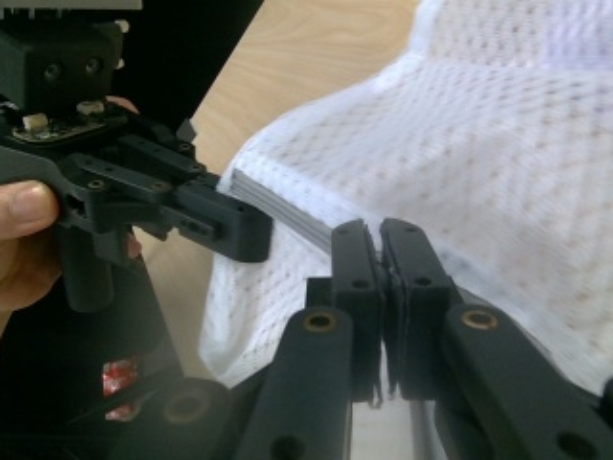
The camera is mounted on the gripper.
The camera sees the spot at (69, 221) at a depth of 16cm.
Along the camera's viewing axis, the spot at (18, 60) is 16cm out.
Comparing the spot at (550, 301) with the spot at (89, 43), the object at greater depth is the spot at (89, 43).
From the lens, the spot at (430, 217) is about 13cm away.
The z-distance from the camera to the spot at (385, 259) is 9cm.
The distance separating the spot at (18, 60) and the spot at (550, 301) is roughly 19cm.
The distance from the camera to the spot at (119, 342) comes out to 134cm.
